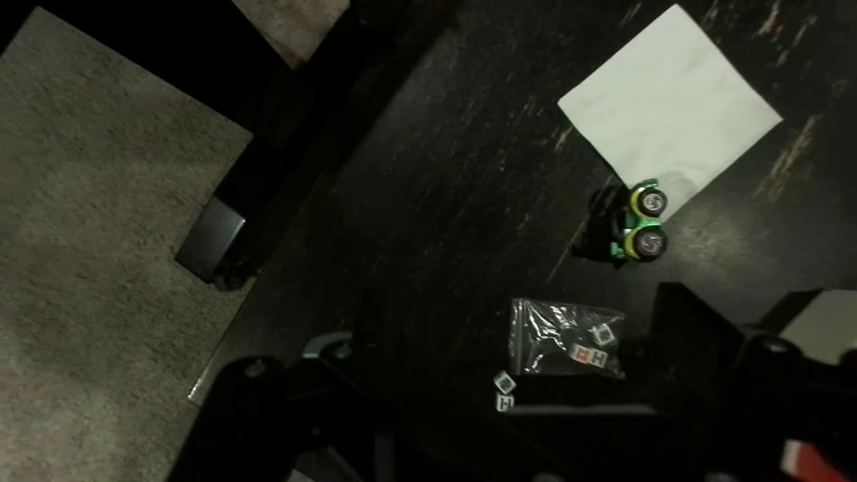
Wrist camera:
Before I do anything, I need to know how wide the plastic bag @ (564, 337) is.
approximately 7.2 cm
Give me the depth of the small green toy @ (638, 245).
approximately 44.9 cm
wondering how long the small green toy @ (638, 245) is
approximately 7.3 cm
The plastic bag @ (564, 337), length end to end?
approximately 11.0 cm
